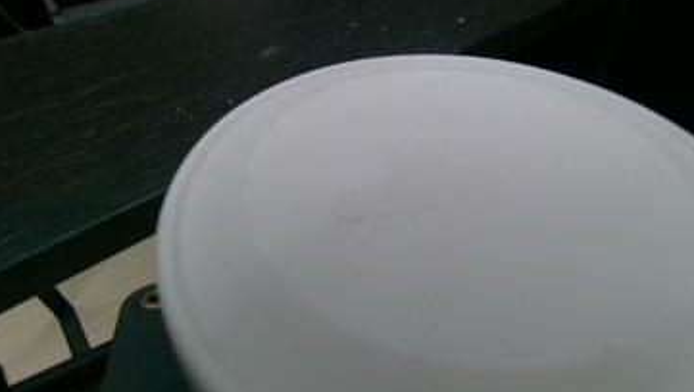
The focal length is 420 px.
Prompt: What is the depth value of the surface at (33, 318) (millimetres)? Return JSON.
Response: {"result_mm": 371}

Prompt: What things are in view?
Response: Round plate-like object, dark surface, metal bars

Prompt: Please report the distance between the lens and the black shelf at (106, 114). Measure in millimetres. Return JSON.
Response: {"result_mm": 188}

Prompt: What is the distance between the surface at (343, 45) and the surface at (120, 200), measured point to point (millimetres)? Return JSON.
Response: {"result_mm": 136}

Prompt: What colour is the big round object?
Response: White

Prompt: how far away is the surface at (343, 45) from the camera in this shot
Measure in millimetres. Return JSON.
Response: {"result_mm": 224}

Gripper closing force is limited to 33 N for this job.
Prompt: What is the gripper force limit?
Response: The gripper force limit is 33 N.

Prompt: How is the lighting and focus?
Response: Dim and slightly blurry

